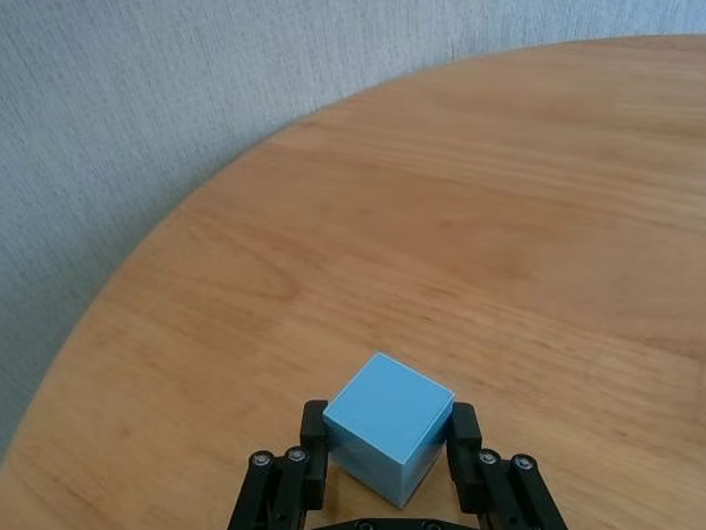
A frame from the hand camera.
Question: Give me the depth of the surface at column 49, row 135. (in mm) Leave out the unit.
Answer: 300

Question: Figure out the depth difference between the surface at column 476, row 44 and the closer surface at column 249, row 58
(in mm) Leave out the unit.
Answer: 89

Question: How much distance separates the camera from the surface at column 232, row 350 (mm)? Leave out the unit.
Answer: 229

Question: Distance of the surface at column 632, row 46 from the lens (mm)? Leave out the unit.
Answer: 382

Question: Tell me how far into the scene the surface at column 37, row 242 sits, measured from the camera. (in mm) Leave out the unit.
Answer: 329

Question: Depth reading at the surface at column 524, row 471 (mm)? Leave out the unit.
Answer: 138

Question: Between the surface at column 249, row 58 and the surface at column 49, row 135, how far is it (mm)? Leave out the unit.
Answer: 128

